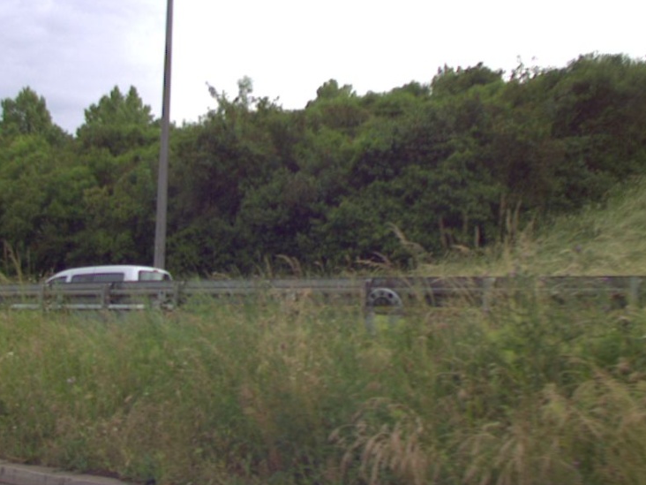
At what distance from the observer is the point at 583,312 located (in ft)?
24.1

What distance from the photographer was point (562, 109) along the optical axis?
29271 mm

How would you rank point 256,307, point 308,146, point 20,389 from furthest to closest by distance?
point 308,146 > point 256,307 > point 20,389

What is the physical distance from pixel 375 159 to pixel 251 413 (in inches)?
848

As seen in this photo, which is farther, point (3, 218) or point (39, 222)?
point (3, 218)

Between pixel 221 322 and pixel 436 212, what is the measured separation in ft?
64.4

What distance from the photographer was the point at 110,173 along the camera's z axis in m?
33.8

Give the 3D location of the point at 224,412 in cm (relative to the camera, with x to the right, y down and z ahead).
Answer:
(-78, 130, 685)

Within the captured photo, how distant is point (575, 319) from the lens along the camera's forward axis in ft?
20.9

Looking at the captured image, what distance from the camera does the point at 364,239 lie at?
88.6ft

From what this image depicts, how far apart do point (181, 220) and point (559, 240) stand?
12309mm

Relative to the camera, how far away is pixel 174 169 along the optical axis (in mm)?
35081

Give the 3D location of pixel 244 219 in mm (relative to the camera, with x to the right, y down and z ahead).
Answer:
(-2678, -731, 29225)

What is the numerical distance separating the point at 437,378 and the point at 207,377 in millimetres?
1992

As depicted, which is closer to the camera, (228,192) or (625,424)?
(625,424)

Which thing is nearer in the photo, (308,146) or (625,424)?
(625,424)

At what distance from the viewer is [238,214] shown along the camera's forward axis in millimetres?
30049

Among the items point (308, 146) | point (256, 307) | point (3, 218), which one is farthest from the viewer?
point (3, 218)

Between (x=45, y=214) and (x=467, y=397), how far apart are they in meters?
29.6

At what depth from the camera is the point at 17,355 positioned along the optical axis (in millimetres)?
10617

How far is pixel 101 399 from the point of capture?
7.98m

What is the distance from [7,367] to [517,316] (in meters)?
5.30

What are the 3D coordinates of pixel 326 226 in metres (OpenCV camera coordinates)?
(0.07, -0.48, 28.15)
